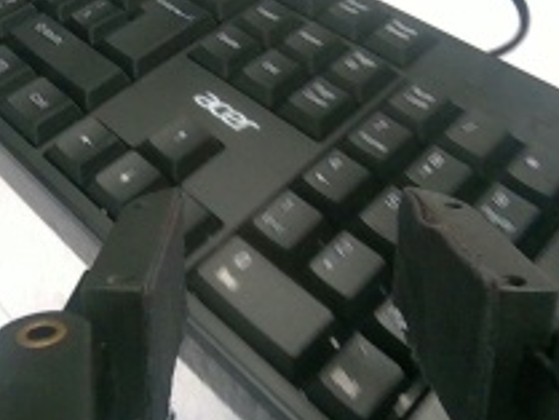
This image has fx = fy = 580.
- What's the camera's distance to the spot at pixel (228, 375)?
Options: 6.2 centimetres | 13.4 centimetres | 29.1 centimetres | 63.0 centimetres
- 13.4 centimetres
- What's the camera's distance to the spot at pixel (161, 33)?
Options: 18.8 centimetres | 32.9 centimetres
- 18.8 centimetres
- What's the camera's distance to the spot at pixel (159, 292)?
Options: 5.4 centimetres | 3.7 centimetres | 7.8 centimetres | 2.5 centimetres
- 7.8 centimetres
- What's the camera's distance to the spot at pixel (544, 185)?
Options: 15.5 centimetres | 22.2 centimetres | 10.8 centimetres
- 15.5 centimetres
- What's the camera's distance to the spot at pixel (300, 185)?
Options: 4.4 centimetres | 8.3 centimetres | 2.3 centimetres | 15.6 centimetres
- 15.6 centimetres
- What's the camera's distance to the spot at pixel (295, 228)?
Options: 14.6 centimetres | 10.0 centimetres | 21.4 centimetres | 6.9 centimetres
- 14.6 centimetres
